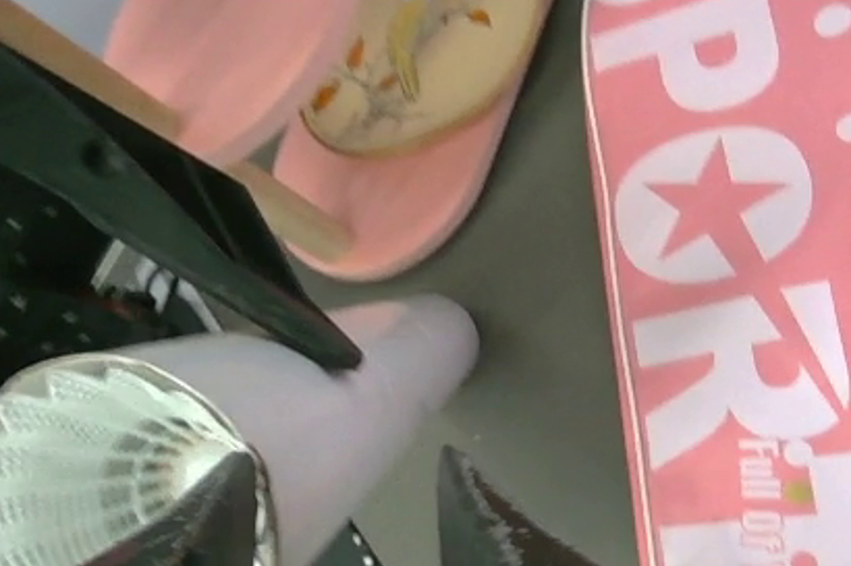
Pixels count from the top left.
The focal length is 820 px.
| pixel of the shuttlecock | <81, 463> |
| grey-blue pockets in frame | no |
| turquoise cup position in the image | turquoise cup not visible |
